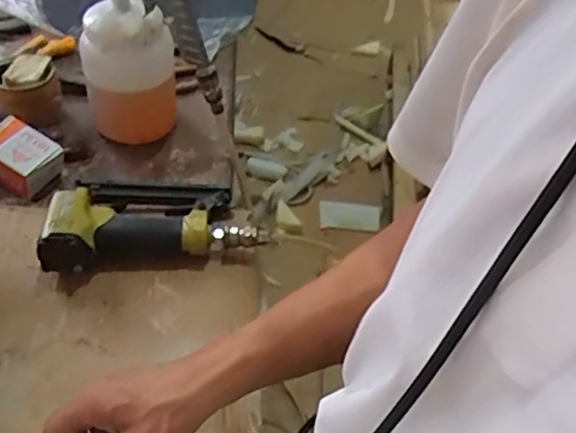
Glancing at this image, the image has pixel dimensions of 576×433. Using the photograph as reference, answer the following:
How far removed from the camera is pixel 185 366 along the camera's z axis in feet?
1.324

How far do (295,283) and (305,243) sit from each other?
132 mm

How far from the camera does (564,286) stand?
192 millimetres

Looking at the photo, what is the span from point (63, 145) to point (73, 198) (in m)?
0.154

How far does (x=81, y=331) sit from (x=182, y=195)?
0.200 metres

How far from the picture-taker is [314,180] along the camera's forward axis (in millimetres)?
1911

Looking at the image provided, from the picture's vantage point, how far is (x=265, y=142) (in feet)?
6.685

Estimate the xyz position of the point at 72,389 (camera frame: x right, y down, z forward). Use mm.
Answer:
(-192, 152, 523)

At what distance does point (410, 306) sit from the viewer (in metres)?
0.261

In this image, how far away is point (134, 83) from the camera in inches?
30.38

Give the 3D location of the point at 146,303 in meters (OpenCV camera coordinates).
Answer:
(-0.142, 0.087, 0.605)

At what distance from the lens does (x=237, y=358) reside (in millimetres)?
407

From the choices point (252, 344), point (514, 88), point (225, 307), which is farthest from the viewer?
point (225, 307)

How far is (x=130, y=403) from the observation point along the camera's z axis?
1.275 ft

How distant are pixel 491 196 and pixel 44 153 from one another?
609 mm

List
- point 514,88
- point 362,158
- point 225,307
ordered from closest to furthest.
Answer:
1. point 514,88
2. point 225,307
3. point 362,158

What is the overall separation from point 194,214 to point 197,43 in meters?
0.191

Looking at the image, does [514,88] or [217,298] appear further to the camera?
[217,298]

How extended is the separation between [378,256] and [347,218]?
1380mm

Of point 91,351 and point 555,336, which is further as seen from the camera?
point 91,351

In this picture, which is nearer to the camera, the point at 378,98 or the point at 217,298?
the point at 217,298

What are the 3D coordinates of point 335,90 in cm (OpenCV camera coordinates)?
(16.1, -43.8, 238.6)

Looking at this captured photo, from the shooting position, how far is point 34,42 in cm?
90.4
